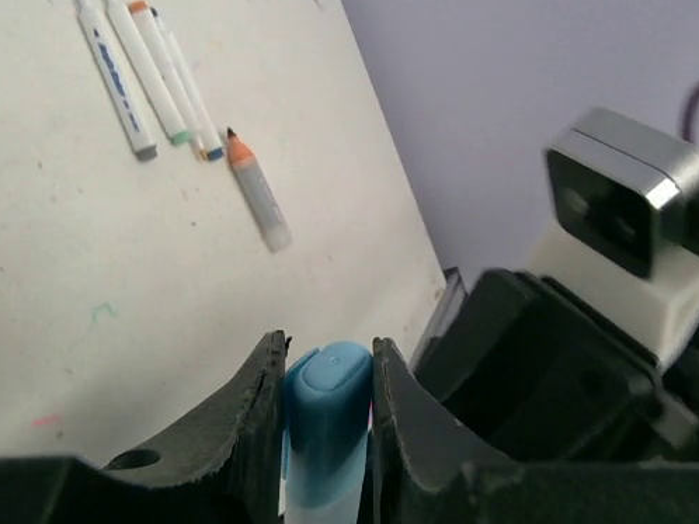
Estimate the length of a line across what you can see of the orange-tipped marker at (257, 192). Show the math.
Physical size ≈ 10.1 cm
Edge pixels: (228, 130), (282, 247)
Size in the image = √((282 - 228)² + (247 - 130)²) = 129 px
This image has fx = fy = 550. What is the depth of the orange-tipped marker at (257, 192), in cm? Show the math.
Distance from the camera = focal length × physical size / size in the image = 550 × 10.1 / 129 = 43.1 cm
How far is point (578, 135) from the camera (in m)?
0.163
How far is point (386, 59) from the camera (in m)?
0.792
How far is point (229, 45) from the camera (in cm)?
46.4
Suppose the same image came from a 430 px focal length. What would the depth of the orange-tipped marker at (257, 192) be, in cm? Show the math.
Distance from the camera = focal length × physical size / size in the image = 430 × 10.1 / 129 = 33.7 cm
